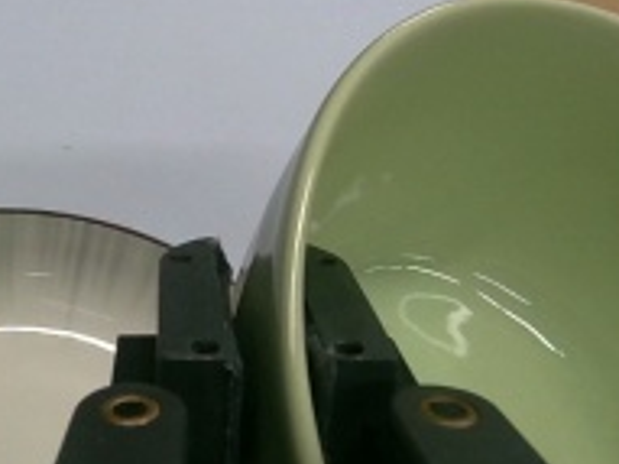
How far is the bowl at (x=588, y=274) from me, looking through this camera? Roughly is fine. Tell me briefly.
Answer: 18 cm or so.
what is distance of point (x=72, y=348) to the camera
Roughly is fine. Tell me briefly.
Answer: It's roughly 20 cm from the lens.
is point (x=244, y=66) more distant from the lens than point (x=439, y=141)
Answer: yep
